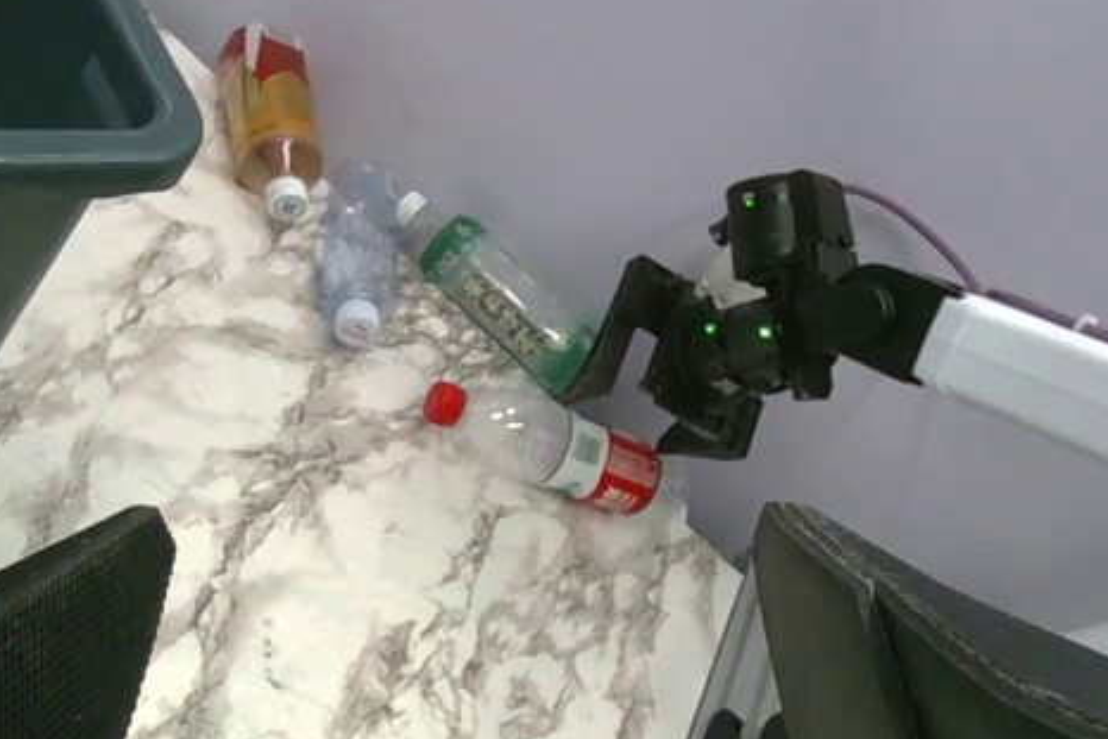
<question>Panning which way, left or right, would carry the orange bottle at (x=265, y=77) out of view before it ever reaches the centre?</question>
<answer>Right</answer>
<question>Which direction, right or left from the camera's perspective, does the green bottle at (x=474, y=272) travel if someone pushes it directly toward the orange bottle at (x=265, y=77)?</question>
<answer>Left</answer>
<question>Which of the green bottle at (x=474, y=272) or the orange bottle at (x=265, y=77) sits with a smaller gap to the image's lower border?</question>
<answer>The green bottle</answer>
